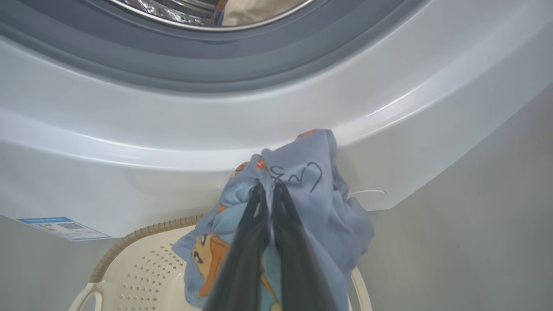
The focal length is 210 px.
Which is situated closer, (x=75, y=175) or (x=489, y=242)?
(x=75, y=175)

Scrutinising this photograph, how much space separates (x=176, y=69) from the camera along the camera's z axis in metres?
0.148

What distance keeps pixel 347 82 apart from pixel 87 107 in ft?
0.670

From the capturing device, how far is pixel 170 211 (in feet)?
0.921

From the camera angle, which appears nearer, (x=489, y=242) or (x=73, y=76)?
(x=73, y=76)

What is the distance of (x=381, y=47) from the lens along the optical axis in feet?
0.505

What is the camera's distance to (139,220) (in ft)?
0.946

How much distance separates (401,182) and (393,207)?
13.6 centimetres

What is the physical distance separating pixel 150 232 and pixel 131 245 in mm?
29

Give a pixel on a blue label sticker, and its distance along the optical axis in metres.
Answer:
(65, 227), 0.277 metres

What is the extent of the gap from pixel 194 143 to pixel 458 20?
9.20 inches

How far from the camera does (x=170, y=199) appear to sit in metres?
0.253

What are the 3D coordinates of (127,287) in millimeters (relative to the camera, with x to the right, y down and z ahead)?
(-195, 179, 265)

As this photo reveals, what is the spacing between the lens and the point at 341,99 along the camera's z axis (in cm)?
18.8

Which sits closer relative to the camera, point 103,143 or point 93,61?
point 93,61

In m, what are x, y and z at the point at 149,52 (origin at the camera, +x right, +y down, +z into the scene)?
(-0.091, -0.070, 0.147)

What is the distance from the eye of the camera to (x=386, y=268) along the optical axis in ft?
1.198

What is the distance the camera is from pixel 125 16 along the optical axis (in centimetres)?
17.3
